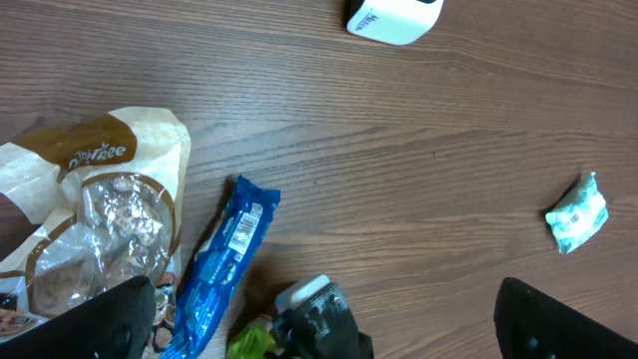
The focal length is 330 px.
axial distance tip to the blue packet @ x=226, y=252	16 centimetres
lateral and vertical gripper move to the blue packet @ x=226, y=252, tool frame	left: 8 centimetres; down: 12 centimetres
